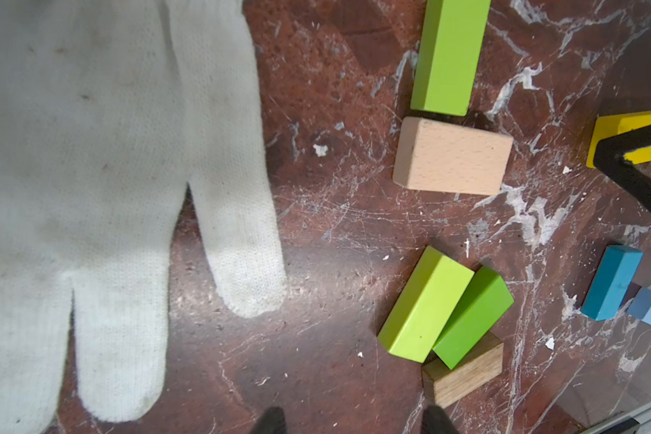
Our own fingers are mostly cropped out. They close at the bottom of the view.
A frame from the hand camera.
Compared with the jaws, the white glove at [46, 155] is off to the left.
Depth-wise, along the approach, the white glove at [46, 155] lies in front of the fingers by 3.6 cm.
